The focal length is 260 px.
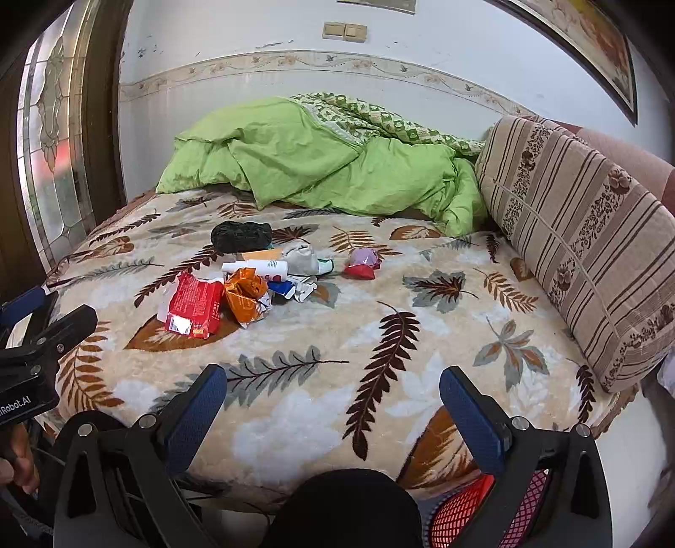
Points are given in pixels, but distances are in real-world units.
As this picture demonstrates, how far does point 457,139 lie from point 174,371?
0.995 metres

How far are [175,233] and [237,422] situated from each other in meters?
0.486

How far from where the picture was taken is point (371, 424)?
242 mm

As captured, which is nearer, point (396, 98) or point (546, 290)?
point (546, 290)

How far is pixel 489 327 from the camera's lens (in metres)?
0.373

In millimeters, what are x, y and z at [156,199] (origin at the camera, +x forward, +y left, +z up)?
(685, 596, 307)

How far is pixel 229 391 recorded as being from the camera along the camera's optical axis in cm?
25.1

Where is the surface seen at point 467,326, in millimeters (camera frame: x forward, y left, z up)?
(371, -214, -58)

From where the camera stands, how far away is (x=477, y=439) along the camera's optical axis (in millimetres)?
71

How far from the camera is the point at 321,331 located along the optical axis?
1.122 ft

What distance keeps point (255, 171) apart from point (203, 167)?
0.195m

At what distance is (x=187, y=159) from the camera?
0.684 meters

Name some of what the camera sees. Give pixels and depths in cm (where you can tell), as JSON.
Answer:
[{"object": "crumpled black bag", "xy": [241, 236], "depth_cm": 39.5}, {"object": "orange wrapper", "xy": [245, 295], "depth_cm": 31.7}, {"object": "torn red packet", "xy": [195, 308], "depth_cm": 30.6}, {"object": "striped cushion", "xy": [591, 236]}, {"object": "red mesh basket", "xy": [460, 512]}, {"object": "grey wad", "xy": [301, 258], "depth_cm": 38.3}]

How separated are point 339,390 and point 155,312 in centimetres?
28.5

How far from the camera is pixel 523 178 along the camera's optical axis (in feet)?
1.612

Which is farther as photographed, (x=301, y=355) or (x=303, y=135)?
(x=303, y=135)

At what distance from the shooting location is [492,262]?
57.6 cm

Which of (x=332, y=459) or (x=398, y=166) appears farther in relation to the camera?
(x=398, y=166)
